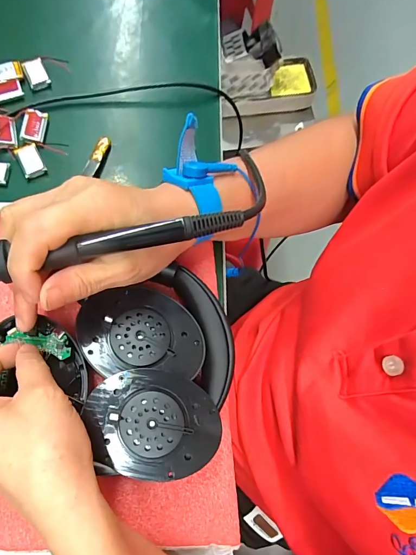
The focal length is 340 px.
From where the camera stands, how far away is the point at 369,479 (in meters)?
0.189

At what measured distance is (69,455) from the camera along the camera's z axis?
0.470ft

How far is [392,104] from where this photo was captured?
11.77 inches

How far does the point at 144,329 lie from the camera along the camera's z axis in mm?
228

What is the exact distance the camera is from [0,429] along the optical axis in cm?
14.0

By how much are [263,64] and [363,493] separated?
0.540m

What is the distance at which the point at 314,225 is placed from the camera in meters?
0.355

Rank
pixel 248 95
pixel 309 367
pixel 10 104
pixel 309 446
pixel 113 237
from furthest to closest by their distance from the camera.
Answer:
pixel 248 95 → pixel 10 104 → pixel 309 367 → pixel 309 446 → pixel 113 237

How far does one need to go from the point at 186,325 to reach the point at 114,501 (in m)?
0.134

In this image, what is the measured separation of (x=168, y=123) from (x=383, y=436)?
33.0cm

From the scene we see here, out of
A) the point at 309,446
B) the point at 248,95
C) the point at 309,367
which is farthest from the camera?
the point at 248,95

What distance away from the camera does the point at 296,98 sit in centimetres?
61.2

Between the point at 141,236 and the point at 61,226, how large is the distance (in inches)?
1.71

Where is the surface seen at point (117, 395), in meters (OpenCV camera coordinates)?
(-0.058, 0.077, 0.201)

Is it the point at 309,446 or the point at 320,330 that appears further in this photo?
the point at 320,330

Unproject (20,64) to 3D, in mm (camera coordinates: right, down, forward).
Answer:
(-180, -189, 353)

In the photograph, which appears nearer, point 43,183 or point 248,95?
point 43,183

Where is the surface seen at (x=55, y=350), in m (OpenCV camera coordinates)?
(-0.109, 0.053, 0.221)

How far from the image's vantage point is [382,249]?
0.846 feet

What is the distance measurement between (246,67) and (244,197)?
350 millimetres

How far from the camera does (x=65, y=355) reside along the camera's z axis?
221mm

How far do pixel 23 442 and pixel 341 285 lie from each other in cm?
23.9
